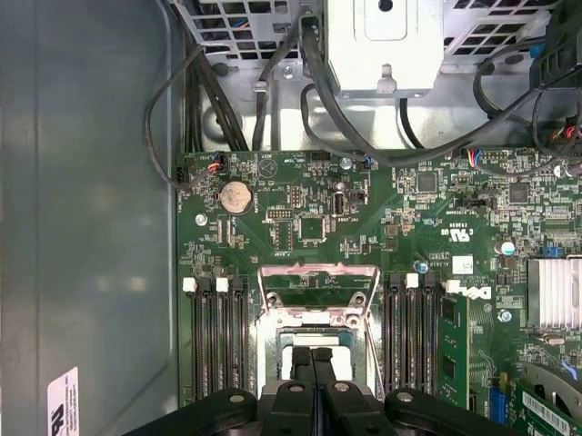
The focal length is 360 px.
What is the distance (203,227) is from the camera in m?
0.24

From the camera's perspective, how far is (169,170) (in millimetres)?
229

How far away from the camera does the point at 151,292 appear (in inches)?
8.01

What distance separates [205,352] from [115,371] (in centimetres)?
7.9

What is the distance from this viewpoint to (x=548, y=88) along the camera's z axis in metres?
0.18

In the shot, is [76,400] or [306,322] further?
[306,322]

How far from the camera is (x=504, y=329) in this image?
0.750 feet

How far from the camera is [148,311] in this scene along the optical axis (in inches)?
7.89

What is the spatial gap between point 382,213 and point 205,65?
5.99 inches

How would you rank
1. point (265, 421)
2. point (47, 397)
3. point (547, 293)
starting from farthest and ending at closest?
point (547, 293) > point (47, 397) > point (265, 421)

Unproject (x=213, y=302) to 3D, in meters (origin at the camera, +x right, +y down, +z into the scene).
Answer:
(-0.049, 0.051, 0.232)

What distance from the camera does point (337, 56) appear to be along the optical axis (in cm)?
15.1

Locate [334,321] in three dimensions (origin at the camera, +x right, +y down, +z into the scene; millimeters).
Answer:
(29, 63, 230)

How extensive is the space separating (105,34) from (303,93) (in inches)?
4.24

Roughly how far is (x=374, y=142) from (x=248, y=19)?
0.11m

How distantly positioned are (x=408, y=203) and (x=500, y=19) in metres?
0.11

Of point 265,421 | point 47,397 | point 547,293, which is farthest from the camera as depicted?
point 547,293

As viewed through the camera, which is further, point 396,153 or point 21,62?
point 396,153

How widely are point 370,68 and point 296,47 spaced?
0.09 meters

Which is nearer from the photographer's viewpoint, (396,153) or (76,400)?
(76,400)

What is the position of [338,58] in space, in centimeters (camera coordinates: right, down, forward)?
(2.1, -6.9, 15.1)

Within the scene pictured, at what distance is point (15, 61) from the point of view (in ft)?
0.32

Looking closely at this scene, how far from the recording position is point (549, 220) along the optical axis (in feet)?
0.75
